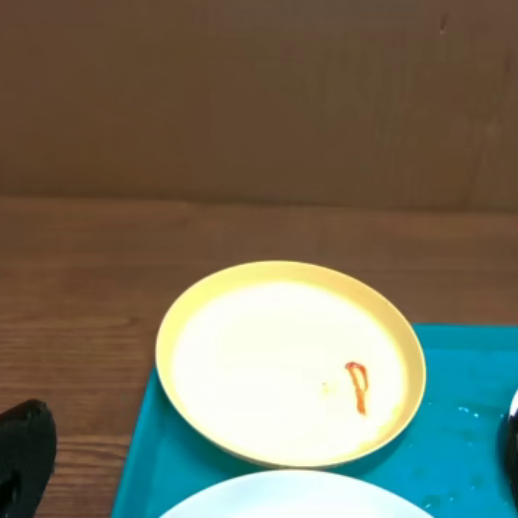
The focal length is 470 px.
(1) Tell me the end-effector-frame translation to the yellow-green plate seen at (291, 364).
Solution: right 0.3 inches, down 5.7 inches, forward 7.9 inches
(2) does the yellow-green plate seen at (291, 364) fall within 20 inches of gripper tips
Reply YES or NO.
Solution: YES
